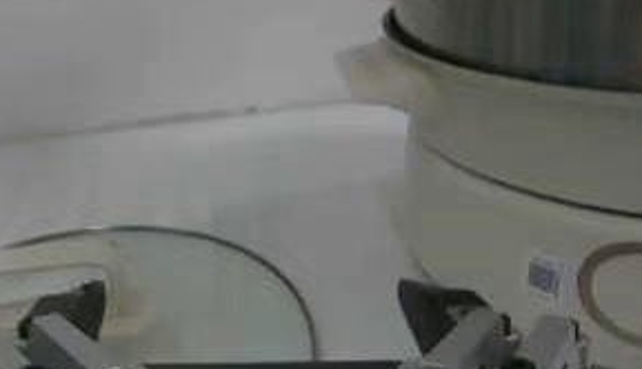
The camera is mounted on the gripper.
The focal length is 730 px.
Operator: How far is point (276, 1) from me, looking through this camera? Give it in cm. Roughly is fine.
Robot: approx. 70 cm
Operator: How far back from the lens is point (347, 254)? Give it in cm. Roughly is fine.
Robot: approx. 49 cm
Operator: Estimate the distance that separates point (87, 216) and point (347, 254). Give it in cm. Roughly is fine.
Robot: approx. 20 cm
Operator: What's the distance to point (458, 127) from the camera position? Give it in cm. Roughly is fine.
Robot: approx. 37 cm
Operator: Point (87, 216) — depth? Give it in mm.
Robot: approx. 547 mm
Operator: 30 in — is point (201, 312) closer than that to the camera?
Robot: yes
